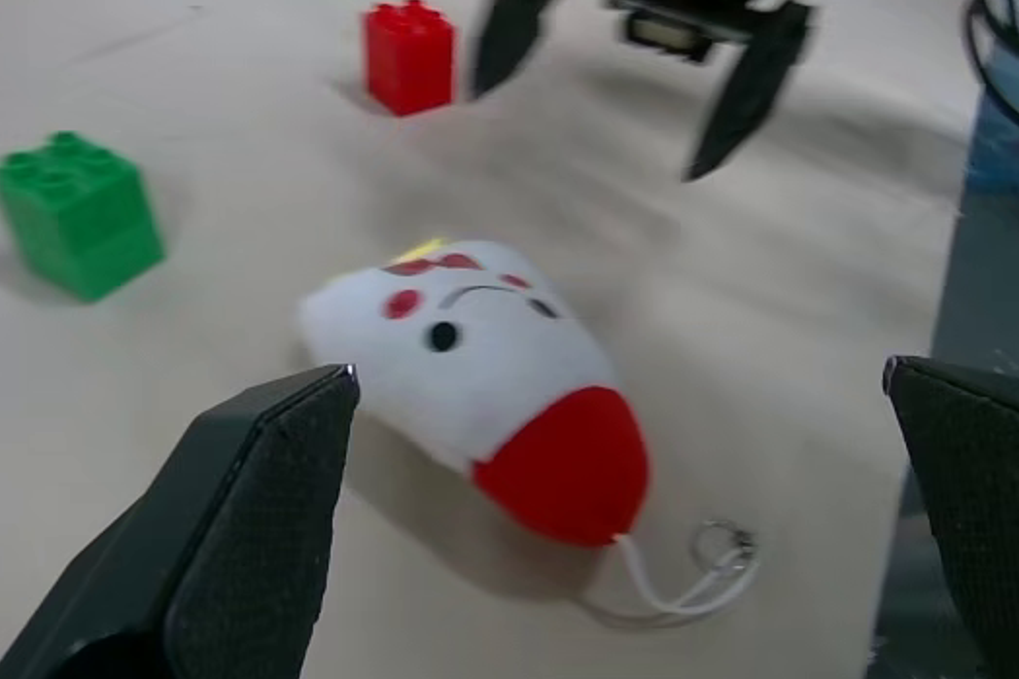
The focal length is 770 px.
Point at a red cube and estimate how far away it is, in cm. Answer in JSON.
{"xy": [411, 55], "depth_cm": 33.3}
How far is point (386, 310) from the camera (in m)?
0.200
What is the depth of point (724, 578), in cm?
20.5
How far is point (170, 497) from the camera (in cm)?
6.6
